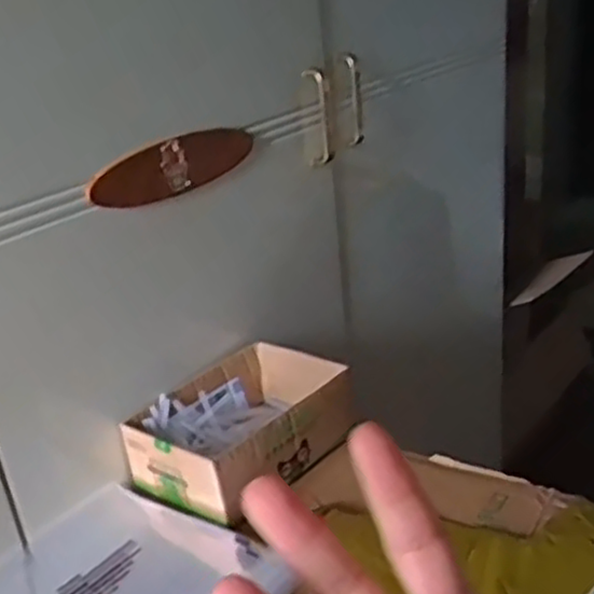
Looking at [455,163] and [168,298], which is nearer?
[168,298]

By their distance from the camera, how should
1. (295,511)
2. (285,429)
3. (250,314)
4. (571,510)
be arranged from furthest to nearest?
(250,314), (285,429), (571,510), (295,511)

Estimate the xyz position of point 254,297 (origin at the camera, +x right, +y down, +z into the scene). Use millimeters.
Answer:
(-49, 0, 898)

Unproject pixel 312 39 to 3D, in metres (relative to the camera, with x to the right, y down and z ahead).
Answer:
(0.017, -0.285, 0.853)

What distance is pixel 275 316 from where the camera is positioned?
0.91 meters

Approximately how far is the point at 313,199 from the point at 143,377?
0.28 m

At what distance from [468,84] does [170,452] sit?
2.862 ft

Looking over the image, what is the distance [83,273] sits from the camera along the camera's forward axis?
2.589 ft

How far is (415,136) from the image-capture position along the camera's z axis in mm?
1388

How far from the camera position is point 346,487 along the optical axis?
666mm

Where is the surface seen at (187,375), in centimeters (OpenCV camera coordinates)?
(-12.5, 9.0, 87.3)

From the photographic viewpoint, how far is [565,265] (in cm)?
154.2

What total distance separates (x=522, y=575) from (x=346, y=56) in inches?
22.57

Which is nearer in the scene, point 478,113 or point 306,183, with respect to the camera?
point 306,183

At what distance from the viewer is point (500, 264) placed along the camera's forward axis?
1408 millimetres

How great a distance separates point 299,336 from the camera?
0.93 m

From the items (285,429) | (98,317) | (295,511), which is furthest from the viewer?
(98,317)

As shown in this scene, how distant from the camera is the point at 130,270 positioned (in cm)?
82.2

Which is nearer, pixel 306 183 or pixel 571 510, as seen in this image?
pixel 571 510

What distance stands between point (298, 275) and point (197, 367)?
0.526 feet

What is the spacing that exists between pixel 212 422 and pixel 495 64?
0.79m

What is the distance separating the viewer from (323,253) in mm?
920

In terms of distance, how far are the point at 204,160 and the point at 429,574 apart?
561 millimetres
